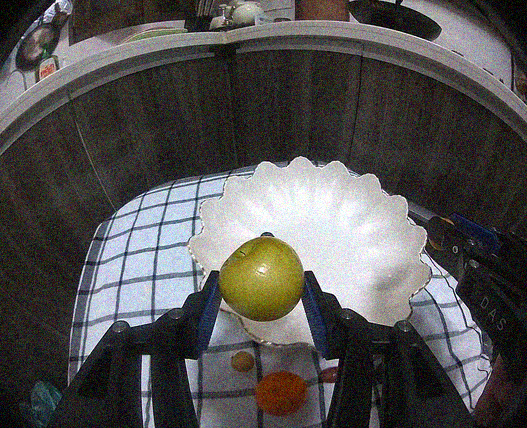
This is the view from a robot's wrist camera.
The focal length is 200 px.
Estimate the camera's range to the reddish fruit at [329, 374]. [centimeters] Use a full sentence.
The camera is separated from the reddish fruit at [329, 374] by 14.8 cm.
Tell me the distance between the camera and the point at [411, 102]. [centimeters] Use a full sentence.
The point at [411, 102] sits 27.1 cm from the camera.
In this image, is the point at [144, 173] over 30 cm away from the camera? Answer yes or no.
Yes.
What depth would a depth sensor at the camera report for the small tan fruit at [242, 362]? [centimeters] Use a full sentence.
The camera is separated from the small tan fruit at [242, 362] by 16.2 cm.
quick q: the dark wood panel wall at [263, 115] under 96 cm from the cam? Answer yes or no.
Yes.
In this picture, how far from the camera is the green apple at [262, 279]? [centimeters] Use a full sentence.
The green apple at [262, 279] sits 9.1 cm from the camera.
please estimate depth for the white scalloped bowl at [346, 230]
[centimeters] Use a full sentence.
The camera is separated from the white scalloped bowl at [346, 230] by 28.6 cm.
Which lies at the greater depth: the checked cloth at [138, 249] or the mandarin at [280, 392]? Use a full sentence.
Of the checked cloth at [138, 249] and the mandarin at [280, 392], the one sitting further away is the checked cloth.
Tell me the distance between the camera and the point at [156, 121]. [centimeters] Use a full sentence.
From the viewpoint of this photo, the point at [156, 121] is 39.8 cm away.
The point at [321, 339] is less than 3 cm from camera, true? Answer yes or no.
No.
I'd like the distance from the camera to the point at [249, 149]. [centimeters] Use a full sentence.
The range from the camera to the point at [249, 149] is 64.3 cm.
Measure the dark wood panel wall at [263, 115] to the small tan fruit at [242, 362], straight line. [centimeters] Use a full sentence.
The direct distance between the dark wood panel wall at [263, 115] and the small tan fruit at [242, 362] works out to 57.5 cm.
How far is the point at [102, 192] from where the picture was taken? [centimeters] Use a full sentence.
The distance from the camera to the point at [102, 192] is 35.3 cm.
